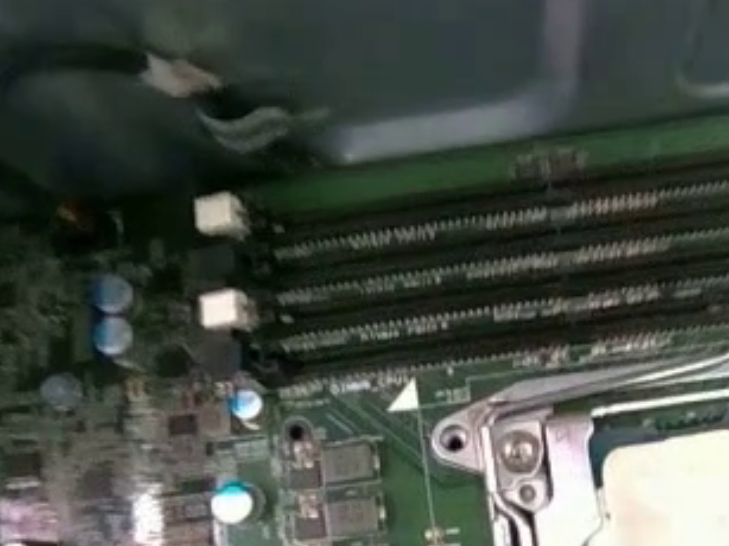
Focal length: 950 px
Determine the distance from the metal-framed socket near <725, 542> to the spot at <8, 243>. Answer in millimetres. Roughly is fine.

166 mm.

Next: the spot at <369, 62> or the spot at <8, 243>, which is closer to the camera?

The spot at <369, 62>.

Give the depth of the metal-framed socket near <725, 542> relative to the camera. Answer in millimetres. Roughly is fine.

170 mm.

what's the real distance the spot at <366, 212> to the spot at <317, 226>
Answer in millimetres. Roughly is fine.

11 mm.

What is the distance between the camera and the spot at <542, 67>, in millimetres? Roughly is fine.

185 mm.

